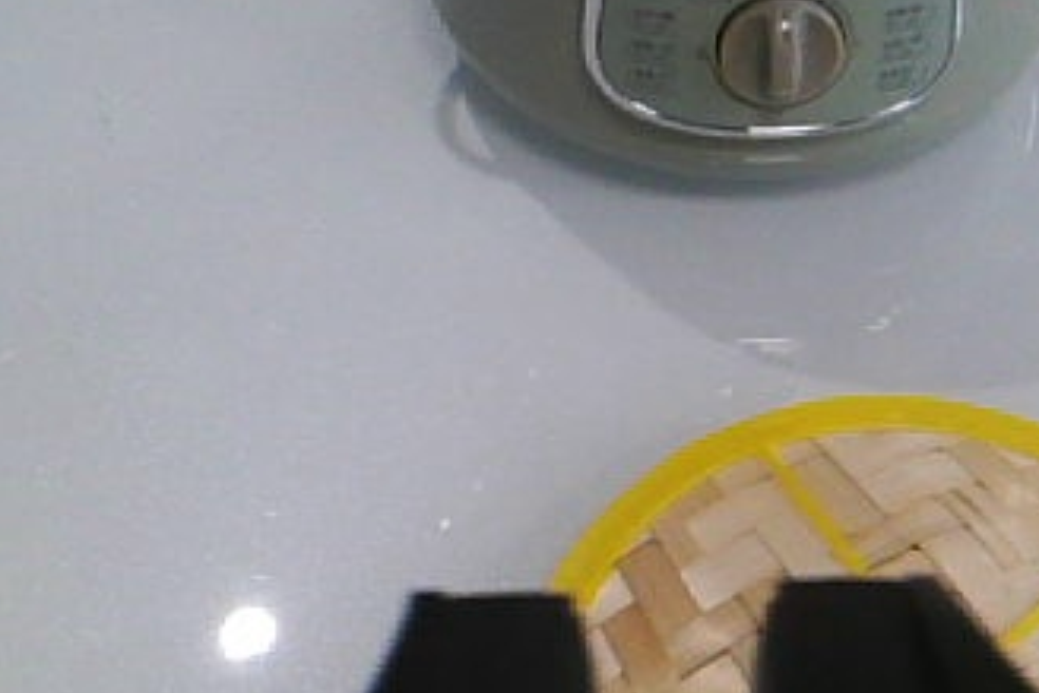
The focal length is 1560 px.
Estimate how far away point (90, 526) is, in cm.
46.8
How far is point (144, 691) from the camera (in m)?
0.433
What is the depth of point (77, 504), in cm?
47.4
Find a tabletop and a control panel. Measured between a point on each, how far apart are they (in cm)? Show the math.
Tabletop: pixel (121, 188), depth ≈ 56.5 cm
Control panel: pixel (774, 36), depth ≈ 48.1 cm
Offset across the image ≈ 23.3 cm
Depth offset = 56.5 − 48.1 = 8.4 cm
Straight-line distance = √(offset across the image² + depth offset²) = √(23.3² + 8.4²) = 24.8 cm
